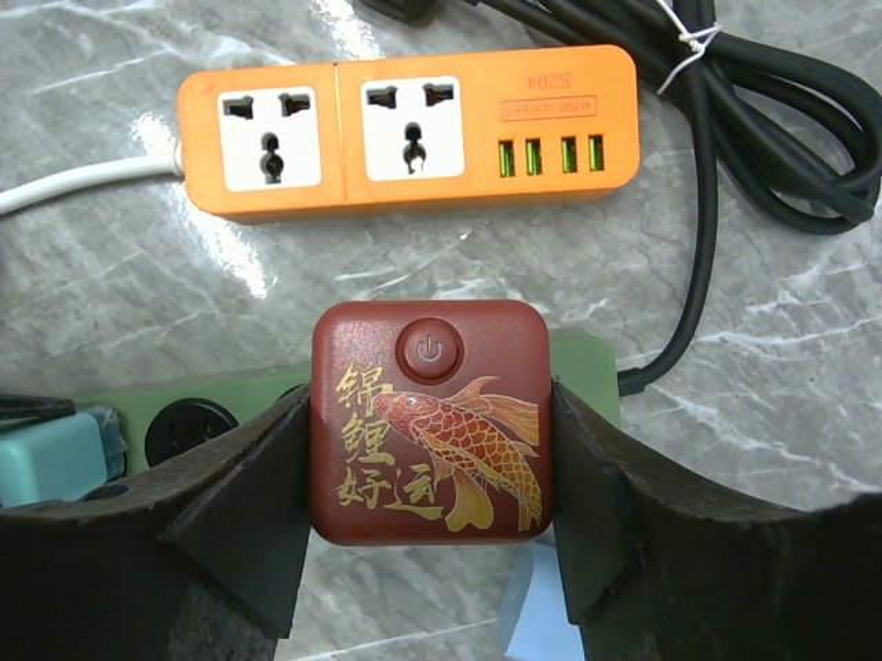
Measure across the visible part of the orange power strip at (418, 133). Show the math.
Real size ≈ 15.8 cm
Endpoints: (184, 150), (636, 119)
Size in the image = √((636 − 184)² + (150 − 119)²) = 453 px
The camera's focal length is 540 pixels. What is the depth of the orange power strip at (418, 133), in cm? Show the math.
Depth = focal length × real size ÷ size in the image = 540 × 15.8 ÷ 453 = 18.8 cm
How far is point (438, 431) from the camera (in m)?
0.122
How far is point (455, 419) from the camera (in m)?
0.123
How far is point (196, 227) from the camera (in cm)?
22.0
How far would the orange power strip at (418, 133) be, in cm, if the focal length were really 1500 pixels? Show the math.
Depth = focal length × real size ÷ size in the image = 1500 × 15.8 ÷ 453 = 52.3 cm
